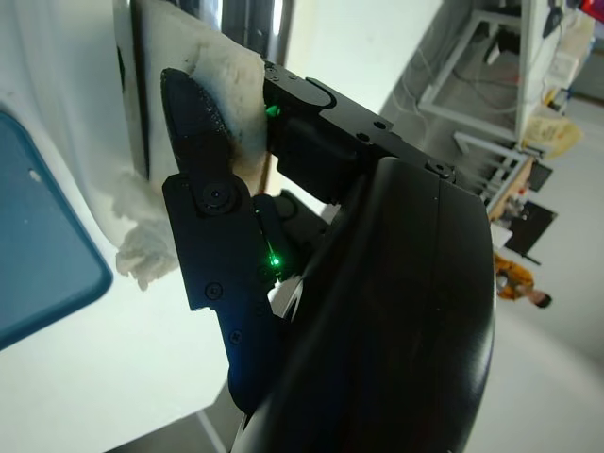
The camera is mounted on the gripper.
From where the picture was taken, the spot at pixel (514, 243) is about 3.31 m away.
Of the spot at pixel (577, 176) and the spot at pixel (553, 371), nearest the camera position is the spot at pixel (553, 371).
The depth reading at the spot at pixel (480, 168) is 3.51 m.
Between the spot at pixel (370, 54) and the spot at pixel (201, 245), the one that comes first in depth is the spot at pixel (201, 245).
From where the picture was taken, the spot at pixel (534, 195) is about 3.55 m away.
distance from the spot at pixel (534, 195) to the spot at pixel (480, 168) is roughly 0.80 m
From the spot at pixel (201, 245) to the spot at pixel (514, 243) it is 4.19 m.
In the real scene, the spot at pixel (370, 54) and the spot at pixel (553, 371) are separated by 3.96 m, point to point.
